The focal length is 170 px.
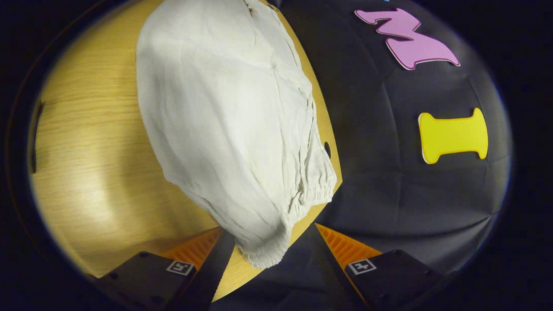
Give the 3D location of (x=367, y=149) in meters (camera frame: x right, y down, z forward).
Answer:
(0.313, -0.022, 0.490)

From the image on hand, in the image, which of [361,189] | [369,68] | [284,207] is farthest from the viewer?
[361,189]

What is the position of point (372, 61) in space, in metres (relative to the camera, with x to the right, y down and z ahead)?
(0.319, -0.347, 0.373)

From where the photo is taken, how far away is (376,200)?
500 millimetres

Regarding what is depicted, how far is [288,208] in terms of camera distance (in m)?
0.199

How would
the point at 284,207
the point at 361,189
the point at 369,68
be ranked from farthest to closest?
the point at 361,189, the point at 369,68, the point at 284,207

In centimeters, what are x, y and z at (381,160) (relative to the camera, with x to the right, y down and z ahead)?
(35.5, 1.6, 46.3)

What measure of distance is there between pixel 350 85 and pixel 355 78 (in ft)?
0.124

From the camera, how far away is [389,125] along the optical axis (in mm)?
410

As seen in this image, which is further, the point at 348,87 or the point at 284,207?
the point at 348,87

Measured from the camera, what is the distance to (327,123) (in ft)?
1.735

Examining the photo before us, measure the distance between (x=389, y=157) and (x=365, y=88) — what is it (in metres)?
0.265

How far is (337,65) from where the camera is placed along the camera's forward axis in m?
0.468

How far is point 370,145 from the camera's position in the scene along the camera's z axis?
48.0 centimetres

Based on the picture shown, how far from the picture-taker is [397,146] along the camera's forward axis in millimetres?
408

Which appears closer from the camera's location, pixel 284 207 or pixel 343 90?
pixel 284 207

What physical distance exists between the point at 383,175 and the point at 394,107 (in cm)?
26.2

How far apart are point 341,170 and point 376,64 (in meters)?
0.460

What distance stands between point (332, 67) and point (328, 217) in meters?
0.682

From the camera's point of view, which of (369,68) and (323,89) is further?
(323,89)

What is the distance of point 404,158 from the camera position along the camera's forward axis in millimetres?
402

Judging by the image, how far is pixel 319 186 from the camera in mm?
278

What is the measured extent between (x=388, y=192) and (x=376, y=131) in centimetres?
24.9
